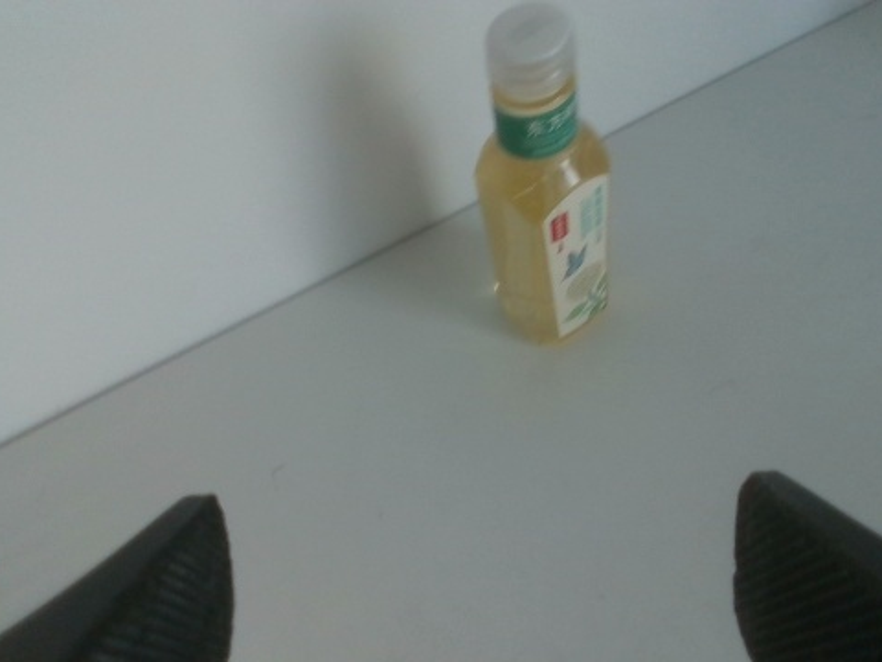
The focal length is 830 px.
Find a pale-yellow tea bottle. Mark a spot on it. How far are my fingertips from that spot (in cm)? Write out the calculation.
Where the fingertips would meet: at (493, 546), depth ≈ 11.9 cm
Pale-yellow tea bottle: at (550, 184), depth ≈ 40.4 cm
Ahead = object depth - fingertip depth = 40.4 - 11.9 = 28.5 cm
Right of the fingertips ≈ 3.7 cm
Down from the fingertips ≈ -10.2 cm
Straight-line distance = √(ahead² + right² + down²) = √(28.5² + 3.7² + (-10.2)²) = 30.5 cm
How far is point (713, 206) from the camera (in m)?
0.55
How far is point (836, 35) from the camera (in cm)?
62.1
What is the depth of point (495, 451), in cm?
48.1
